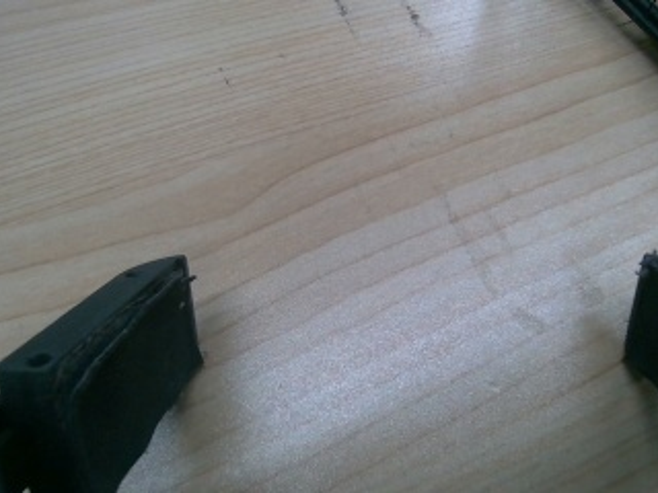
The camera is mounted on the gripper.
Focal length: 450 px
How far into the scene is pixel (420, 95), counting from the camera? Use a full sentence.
The camera depth at pixel (420, 95) is 13.0 centimetres.

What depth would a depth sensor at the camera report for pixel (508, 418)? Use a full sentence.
The distance between the lens and pixel (508, 418) is 8.9 centimetres.

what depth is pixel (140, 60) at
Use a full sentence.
The depth of pixel (140, 60) is 14.6 centimetres.

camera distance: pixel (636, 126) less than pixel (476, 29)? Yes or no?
Yes.

